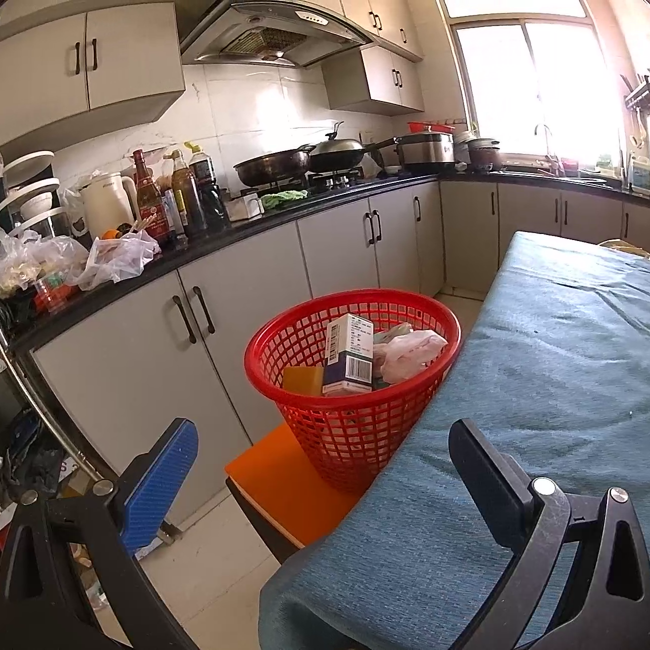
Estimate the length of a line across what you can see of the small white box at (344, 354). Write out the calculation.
Physical size ≈ 4.4 cm
Opposite edges: (326, 354), (372, 355)
Size in pixels = sqrt((372 - 326)^2 + (355 - 354)^2) = 46 px
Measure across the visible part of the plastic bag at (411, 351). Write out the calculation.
Physical size ≈ 5.7 cm
Opposite edges: (381, 371), (438, 335)
Size in pixels = sqrt((438 - 381)^2 + (371 - 335)^2) = 67 px
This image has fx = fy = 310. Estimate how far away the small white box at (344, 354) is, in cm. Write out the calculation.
Distance from the camera = focal length * physical size / size in pixels = 310 * 4.4 / 46 = 29.7 cm
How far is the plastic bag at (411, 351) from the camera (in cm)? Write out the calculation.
Distance from the camera = focal length * physical size / size in pixels = 310 * 5.7 / 67 = 26.4 cm
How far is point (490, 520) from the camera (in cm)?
6.8
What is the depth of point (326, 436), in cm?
24.9
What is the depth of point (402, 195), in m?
1.27
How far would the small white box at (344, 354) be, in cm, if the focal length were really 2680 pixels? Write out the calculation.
Distance from the camera = focal length * physical size / size in pixels = 2680 * 4.4 / 46 = 256.3 cm
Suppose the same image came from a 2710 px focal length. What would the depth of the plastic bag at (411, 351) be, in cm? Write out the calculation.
Distance from the camera = focal length * physical size / size in pixels = 2710 * 5.7 / 67 = 230.6 cm
